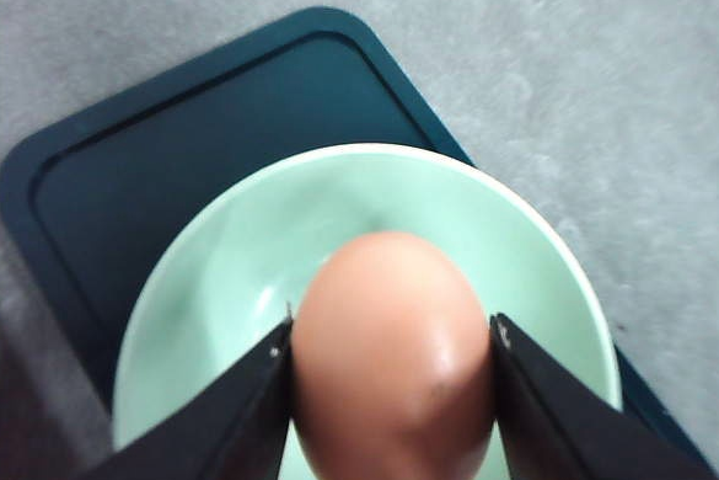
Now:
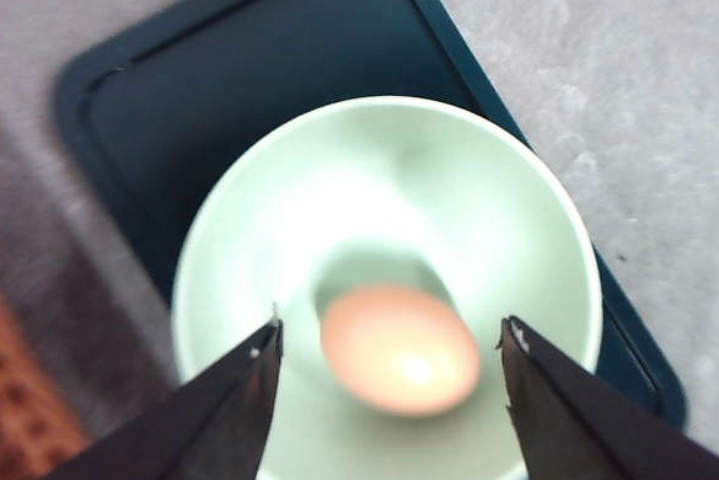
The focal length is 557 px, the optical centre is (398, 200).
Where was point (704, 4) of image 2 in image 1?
[656, 79]
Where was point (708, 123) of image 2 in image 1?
[681, 187]
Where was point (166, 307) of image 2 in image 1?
[107, 415]
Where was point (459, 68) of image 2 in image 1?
[431, 139]
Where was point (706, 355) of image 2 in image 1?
out of view
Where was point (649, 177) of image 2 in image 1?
[634, 242]
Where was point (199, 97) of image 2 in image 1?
[161, 175]
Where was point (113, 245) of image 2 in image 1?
[51, 341]
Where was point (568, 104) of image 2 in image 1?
[542, 172]
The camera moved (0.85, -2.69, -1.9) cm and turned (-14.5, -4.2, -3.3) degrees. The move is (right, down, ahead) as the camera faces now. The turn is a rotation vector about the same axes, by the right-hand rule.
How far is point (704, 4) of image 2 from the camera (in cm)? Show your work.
Same point in image 1: (656, 79)
Lens distortion: small
Without the rotation = (656, 79) rotated by (14.5, 4.2, 3.3) degrees = (747, -70)
Parallax in y = -70 − 4 = -74 px
Pixels from centre = -70 − 200 = -270 px
Depth = (focal length × move down − pixels from centre × move ahead) / parallax = (557 × (-2.69) − (-270) × (-1.9)) / (-74) = (-1498.33 − 513) / (-74) = -2011.33 / (-74) = 27.2 cm
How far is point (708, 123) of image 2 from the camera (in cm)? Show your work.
Same point in image 1: (681, 187)
Lens distortion: small
Without the rotation = (681, 187) rotated by (14.5, 4.2, 3.3) degrees = (751, 58)
Parallax in y = 58 − 123 = -65 px
Pixels from centre = 58 − 200 = -142 px
Depth = (focal length × move down − pixels from centre × move ahead) / parallax = (557 × (-2.69) − (-142) × (-1.9)) / (-65) = (-1498.33 − 269.8) / (-65) = -1768.13 / (-65) = 27.2 cm
